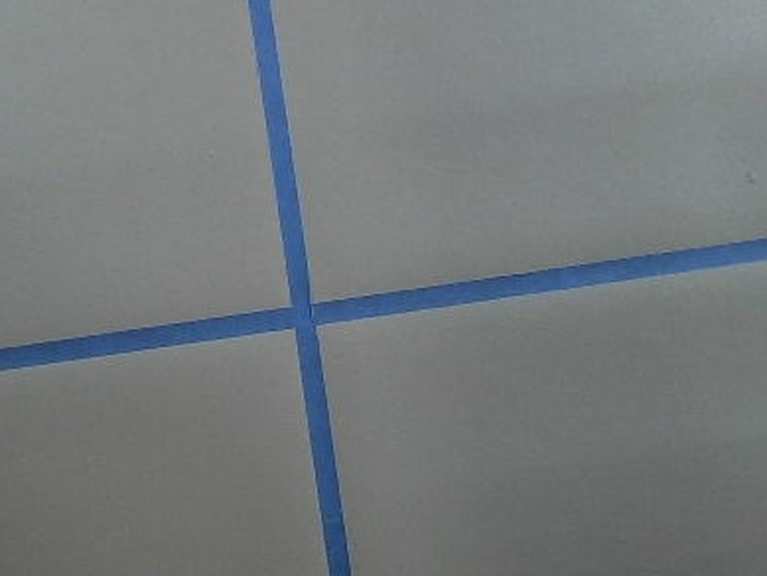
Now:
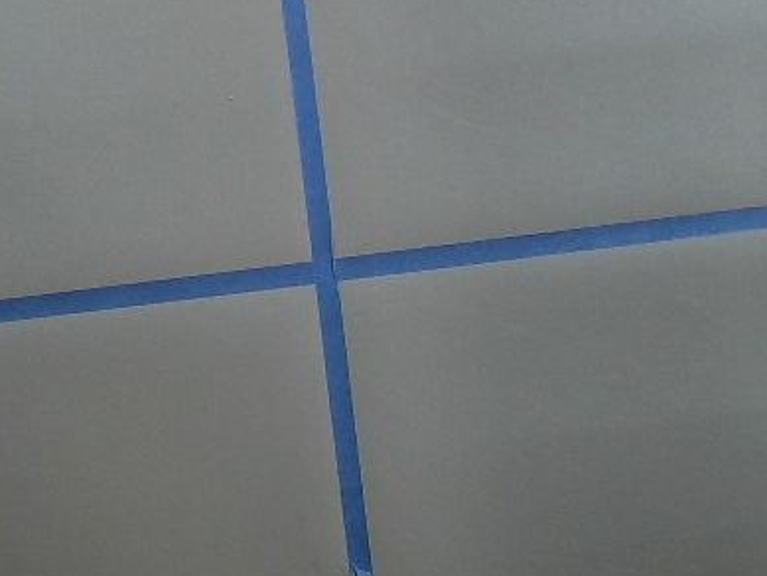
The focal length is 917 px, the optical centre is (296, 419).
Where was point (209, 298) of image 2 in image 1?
[193, 345]
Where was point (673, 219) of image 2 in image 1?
[638, 259]
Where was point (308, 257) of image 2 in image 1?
[287, 303]
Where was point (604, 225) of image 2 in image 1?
[571, 266]
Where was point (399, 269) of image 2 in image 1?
[375, 312]
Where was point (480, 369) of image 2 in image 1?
[455, 407]
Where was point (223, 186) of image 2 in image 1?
[205, 237]
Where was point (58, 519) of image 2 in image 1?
[51, 560]
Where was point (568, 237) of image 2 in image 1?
[537, 278]
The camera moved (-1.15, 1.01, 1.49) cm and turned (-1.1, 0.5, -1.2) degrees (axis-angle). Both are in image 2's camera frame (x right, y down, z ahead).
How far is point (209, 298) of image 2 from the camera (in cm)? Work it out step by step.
In image 1: (193, 345)
Lens distortion: small
Corrected for the turn = (193, 345) rotated by (1.1, -0.5, 1.2) degrees = (186, 325)
Disparity in y = 325 - 298 = 27 px
Pixels from centre = 325 - 419 = -94 px
Depth = (focal length * move down - pixels from centre * move ahead) / disparity = (917 * 1.01 - (-94) * 1.49) / 27 = (926.17 - (-140.06)) / 27 = 1066.23 / 27 = 39.5 cm
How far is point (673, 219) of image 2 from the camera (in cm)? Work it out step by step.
In image 1: (638, 259)
Lens distortion: small
Corrected for the turn = (638, 259) rotated by (1.1, -0.5, 1.2) degrees = (634, 248)
Disparity in x = 634 - 673 = -39 px
Pixels from centre = 634 - 296 = 338 px
Depth = (focal length * move right - pixels from centre * move ahead) / disparity = (917 * (-1.15) - 338 * 1.49) / (-39) = (-1054.55 - 503.62) / (-39) = -1558.17 / (-39) = 40.0 cm
